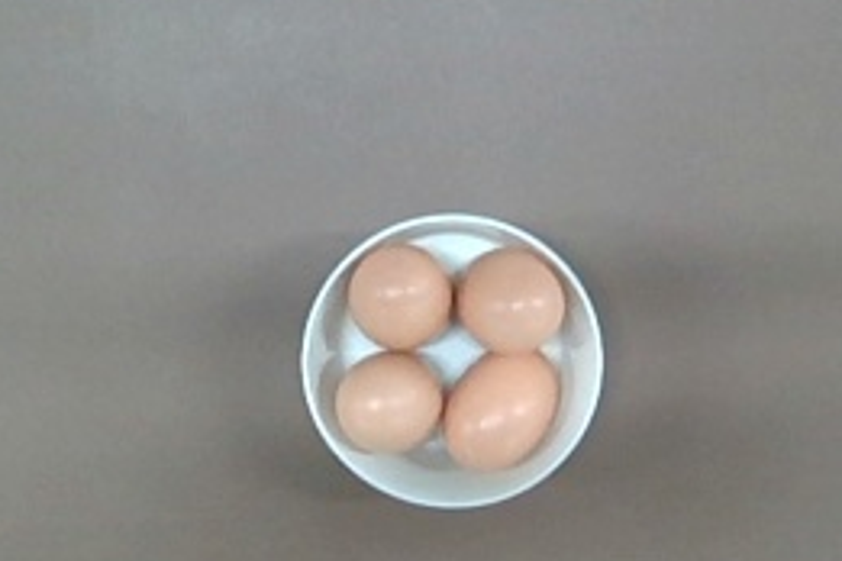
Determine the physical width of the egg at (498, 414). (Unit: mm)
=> Roughly 44 mm
